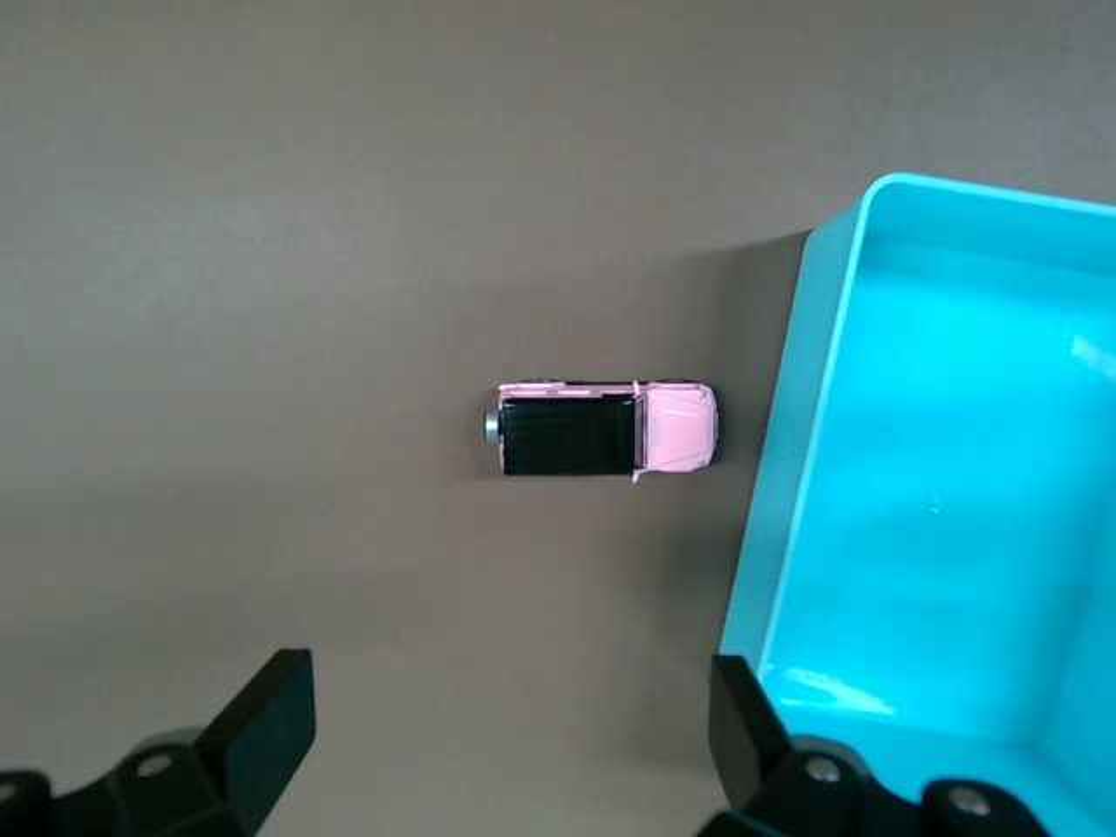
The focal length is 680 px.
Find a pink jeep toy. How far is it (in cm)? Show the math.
Pixel: (633, 428)
Edges: (601, 382), (601, 473)
Apparent size = 473 − 382 = 91 px
True size ≈ 5.0 cm
Distance from the camera = focal length × true size / apparent size = 680 × 5.0 / 91 = 37.4 cm
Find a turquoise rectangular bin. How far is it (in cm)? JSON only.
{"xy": [925, 605], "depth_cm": 42.0}
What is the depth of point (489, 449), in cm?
41.2
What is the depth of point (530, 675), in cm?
43.6
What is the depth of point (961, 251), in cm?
37.6
